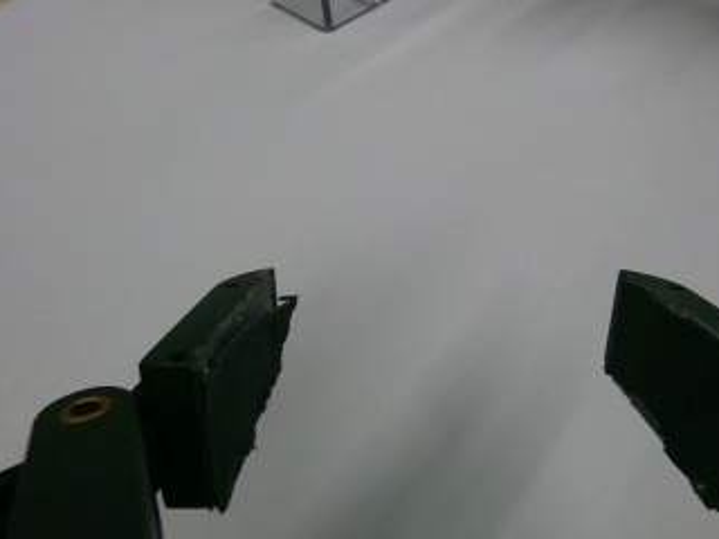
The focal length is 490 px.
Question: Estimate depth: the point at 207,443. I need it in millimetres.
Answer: 71 mm

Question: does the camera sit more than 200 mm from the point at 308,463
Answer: No

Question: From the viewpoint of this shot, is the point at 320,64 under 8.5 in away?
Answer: No

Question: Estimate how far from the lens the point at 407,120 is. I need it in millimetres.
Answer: 262 mm

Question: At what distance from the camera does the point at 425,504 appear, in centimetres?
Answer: 15.6 cm

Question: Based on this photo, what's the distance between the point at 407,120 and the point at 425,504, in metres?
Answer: 0.189 m

